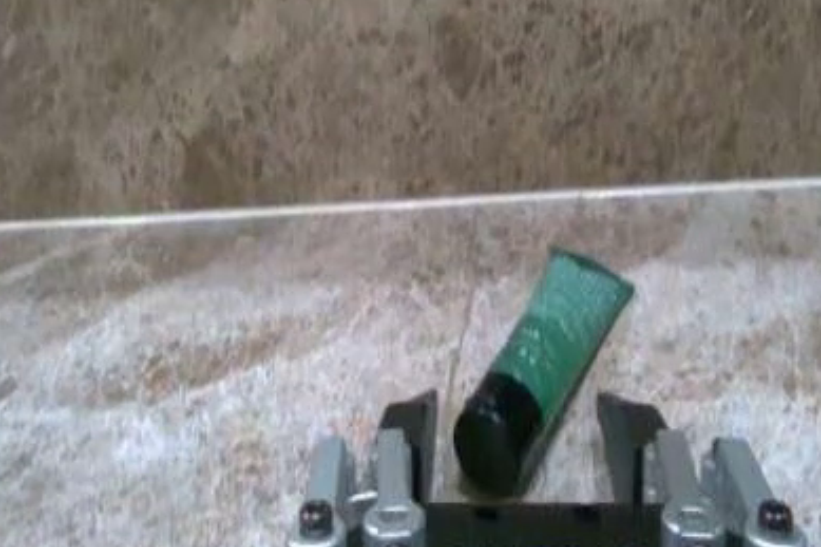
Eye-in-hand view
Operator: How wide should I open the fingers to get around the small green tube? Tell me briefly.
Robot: I'd estimate 2.9 cm.
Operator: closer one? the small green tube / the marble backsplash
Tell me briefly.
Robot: The small green tube is the nearer one.
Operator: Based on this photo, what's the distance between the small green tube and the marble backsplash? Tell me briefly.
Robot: I'd say 12.2 cm.
